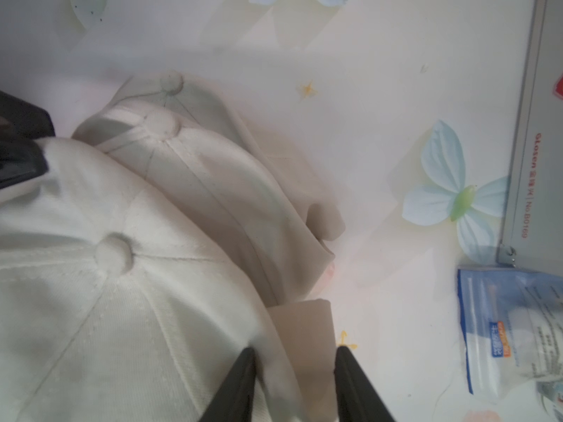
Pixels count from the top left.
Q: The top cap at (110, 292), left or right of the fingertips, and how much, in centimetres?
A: Left 7.5 cm.
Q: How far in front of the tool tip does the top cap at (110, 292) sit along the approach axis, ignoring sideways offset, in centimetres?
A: 1.0 cm.
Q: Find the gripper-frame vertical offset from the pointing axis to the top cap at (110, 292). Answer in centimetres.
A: Up 2.1 cm.
